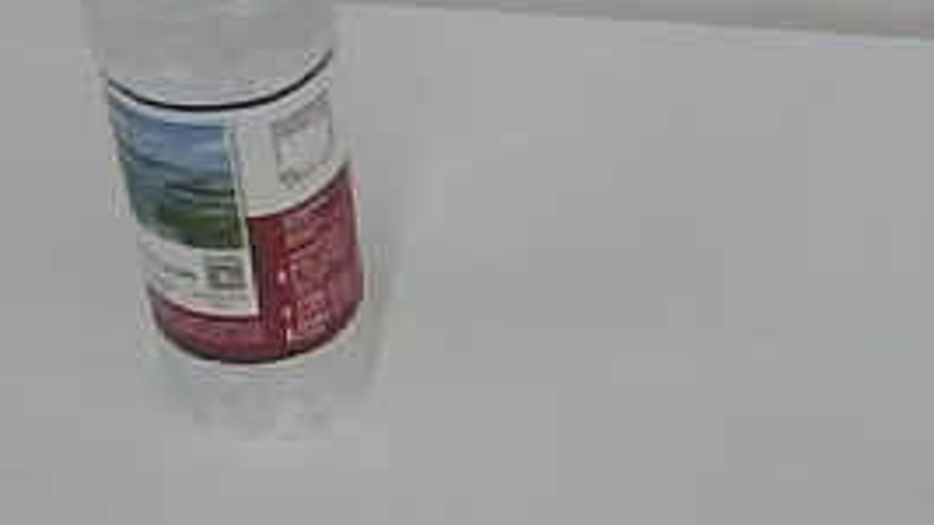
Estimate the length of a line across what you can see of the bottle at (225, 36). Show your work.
Physical size: about 6.0 cm
Edges: (96, 63), (333, 15)
Size in pixels = sqrt((333 - 96)^2 + (63 - 15)^2) = 242 px
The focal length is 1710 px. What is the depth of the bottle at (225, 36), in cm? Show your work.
Distance = focal length * physical size / size in pixels = 1710 * 6.0 / 242 = 42.4 cm
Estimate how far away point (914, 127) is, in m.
0.635
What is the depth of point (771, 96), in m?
0.649
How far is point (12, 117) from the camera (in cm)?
63.3
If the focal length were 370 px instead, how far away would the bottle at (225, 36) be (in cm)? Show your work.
Distance = focal length * physical size / size in pixels = 370 * 6.0 / 242 = 9.2 cm
